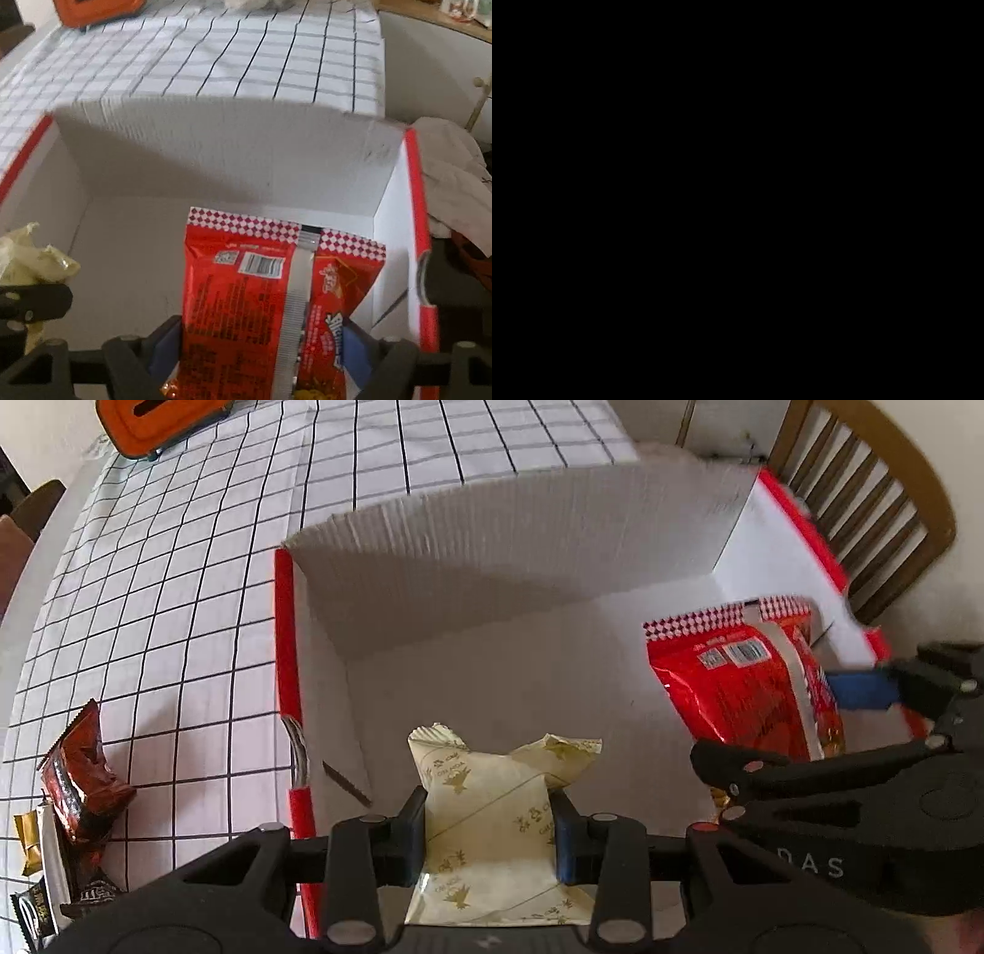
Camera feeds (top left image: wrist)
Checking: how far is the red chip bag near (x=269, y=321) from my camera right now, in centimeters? Somewhere near 12.1 centimeters.
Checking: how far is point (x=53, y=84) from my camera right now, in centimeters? Somewhere near 47.5 centimeters.
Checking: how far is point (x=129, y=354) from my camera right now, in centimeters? Somewhere near 7.7 centimeters.
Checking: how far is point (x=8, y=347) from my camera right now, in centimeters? Somewhere near 8.3 centimeters.
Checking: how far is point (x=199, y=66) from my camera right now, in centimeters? Somewhere near 45.0 centimeters.
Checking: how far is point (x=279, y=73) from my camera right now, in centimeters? Somewhere near 42.8 centimeters.
